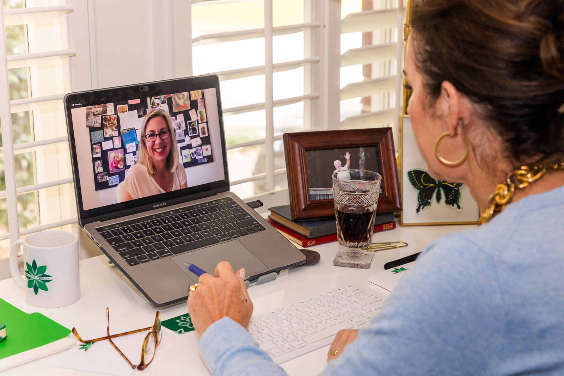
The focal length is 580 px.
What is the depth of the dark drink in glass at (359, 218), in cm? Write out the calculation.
Edges: (356, 169), (356, 268)
Real span ≈ 19.6 cm
Apparent span = 268 − 169 = 99 px
Distance from the camera = focal length × real span ÷ apparent span = 580 × 19.6 ÷ 99 = 114.8 cm
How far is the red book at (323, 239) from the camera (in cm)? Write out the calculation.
Edges: (269, 223), (396, 226)
Real span ≈ 27.8 cm
Apparent span = √((396 − 269)² + (226 − 223)²) = 127 px
Distance from the camera = focal length × real span ÷ apparent span = 580 × 27.8 ÷ 127 = 127.0 cm
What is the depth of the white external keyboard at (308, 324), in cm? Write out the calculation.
Edges: (258, 343), (385, 300)
Real span ≈ 21.0 cm
Apparent span = √((385 − 258)² + (343 − 300)²) = 134 px
Distance from the camera = focal length × real span ÷ apparent span = 580 × 21.0 ÷ 134 = 90.9 cm
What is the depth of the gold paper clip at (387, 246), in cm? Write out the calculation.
Edges: (362, 248), (407, 245)
Real span ≈ 9.7 cm
Apparent span = √((407 − 362)² + (248 − 245)²) = 45 px
Distance from the camera = focal length × real span ÷ apparent span = 580 × 9.7 ÷ 45 = 125.0 cm
